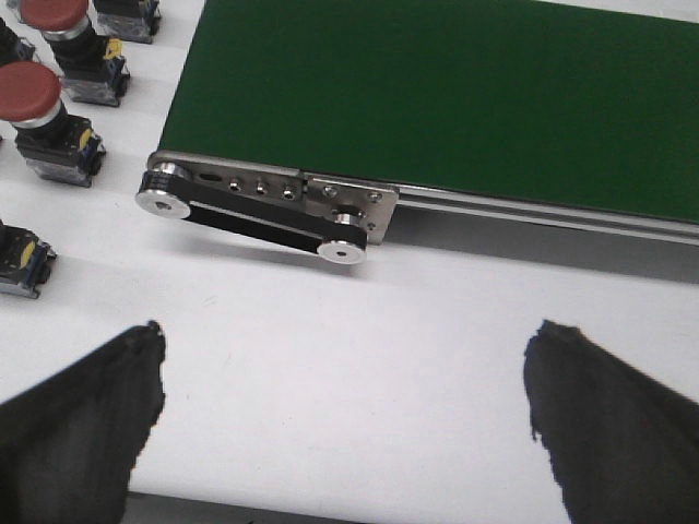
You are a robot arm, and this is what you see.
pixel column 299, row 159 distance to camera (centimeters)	28.1
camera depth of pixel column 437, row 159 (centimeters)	28.7
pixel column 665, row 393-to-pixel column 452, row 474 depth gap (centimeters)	21.0
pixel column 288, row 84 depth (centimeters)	30.3
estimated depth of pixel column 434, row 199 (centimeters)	28.4
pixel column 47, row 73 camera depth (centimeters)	28.6
